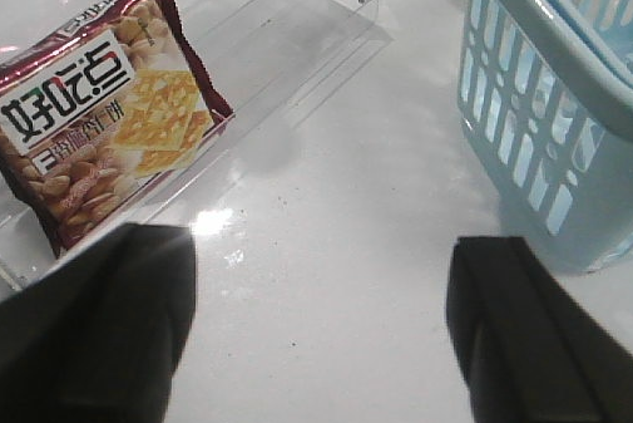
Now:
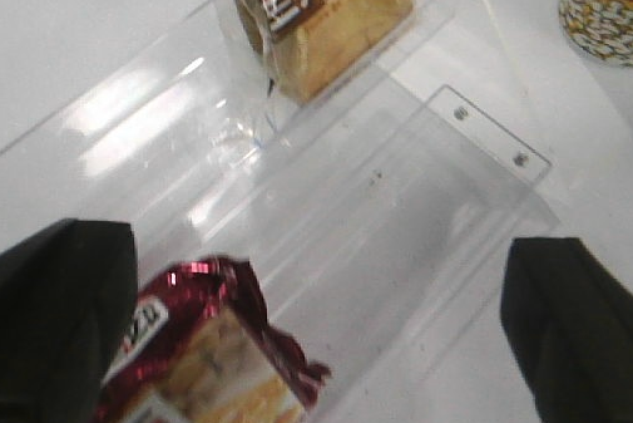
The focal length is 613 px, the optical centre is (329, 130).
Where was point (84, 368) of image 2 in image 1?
on the gripper
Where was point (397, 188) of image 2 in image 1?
[282, 28]
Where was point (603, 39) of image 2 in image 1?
out of view
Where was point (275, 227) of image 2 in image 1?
hidden
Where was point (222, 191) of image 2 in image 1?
hidden
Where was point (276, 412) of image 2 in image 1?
[193, 107]
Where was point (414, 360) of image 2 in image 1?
[292, 115]
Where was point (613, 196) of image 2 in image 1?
[428, 24]
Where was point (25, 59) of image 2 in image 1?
out of view
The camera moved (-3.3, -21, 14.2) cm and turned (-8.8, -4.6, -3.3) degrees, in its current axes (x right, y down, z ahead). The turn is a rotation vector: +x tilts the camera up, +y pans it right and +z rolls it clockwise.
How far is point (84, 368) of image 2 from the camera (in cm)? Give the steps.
Same point in image 1: it moves with the camera, so can't triangulate
Depth by eye ≈ 8.2 cm
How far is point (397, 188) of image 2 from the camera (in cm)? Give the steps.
Same point in image 1: (282, 28)
Lens distortion: small
With the camera's turn undone = (282, 28) rotated by (8.8, 4.6, 3.3) degrees = (339, -73)
Shift in y = -73 − 188 = -261 px
Pixels from centre = -73 − 130 = -203 px
Depth = (focal length × move down − pixels from centre × move ahead) ÷ shift = (613 × (-21) − (-203) × 14.2) ÷ (-261) = (-12873 − (-2882.6)) ÷ (-261) = -9990.4 ÷ (-261) = 38.3 cm
